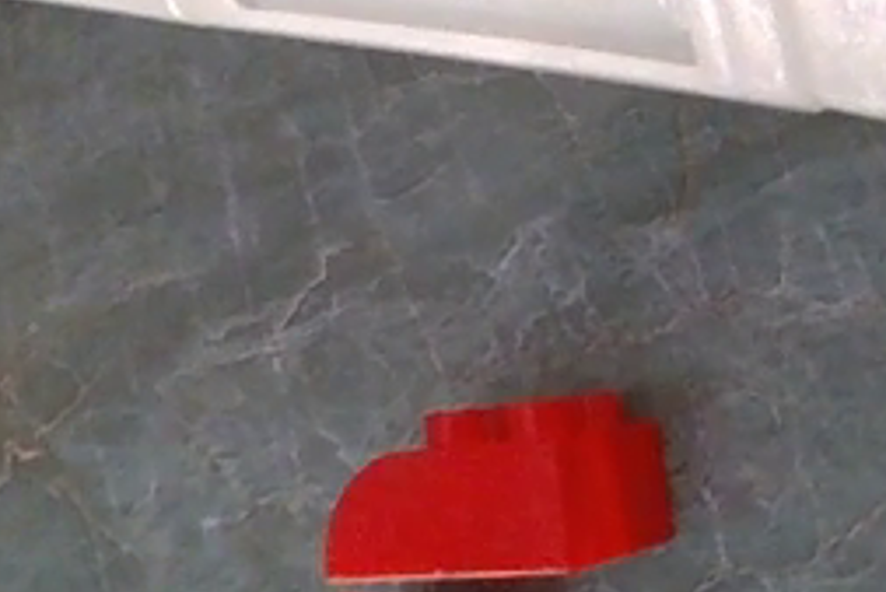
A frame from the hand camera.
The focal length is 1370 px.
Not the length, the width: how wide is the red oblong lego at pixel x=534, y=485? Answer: I'd estimate 26 mm.
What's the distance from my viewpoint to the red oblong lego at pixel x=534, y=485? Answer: It's roughly 199 mm from the lens.
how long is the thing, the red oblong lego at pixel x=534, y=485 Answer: It measures roughly 53 mm.
